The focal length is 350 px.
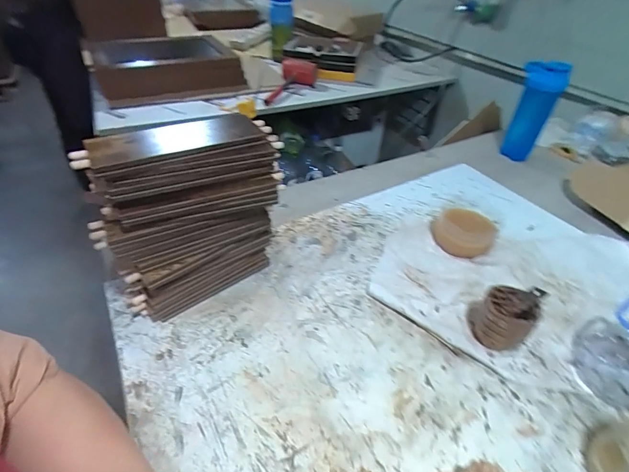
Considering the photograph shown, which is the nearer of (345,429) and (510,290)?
(345,429)

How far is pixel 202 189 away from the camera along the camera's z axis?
0.413 meters

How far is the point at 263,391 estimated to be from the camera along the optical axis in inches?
16.86

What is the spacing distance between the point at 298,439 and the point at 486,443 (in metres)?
0.215

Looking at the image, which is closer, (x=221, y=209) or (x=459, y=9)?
(x=221, y=209)

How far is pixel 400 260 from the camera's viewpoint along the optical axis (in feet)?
1.996

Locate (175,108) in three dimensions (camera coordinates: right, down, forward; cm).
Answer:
(-52.8, -48.6, 132.2)

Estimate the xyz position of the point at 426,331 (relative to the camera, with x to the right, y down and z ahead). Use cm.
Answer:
(16.3, 13.8, 50.5)

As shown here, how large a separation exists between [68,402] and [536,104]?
3.343ft

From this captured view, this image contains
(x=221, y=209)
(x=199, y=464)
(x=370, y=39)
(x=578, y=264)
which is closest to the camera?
(x=199, y=464)

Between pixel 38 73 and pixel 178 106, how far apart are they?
1089 mm

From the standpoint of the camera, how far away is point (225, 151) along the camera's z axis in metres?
0.399

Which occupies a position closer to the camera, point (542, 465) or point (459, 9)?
point (542, 465)

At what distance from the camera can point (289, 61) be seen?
4.883 ft

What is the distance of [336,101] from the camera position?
1.403m

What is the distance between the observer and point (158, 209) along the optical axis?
40.7 cm

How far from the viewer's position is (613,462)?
1.173 feet

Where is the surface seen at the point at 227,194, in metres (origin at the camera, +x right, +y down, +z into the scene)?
(-0.108, -0.051, 0.430)

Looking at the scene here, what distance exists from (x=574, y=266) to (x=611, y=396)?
10.20 inches

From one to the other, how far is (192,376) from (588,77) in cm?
132.2

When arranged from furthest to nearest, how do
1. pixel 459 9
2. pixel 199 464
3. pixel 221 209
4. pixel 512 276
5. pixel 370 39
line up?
1. pixel 370 39
2. pixel 459 9
3. pixel 512 276
4. pixel 221 209
5. pixel 199 464

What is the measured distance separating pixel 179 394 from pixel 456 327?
0.385 m

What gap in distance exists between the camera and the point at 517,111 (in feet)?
2.891
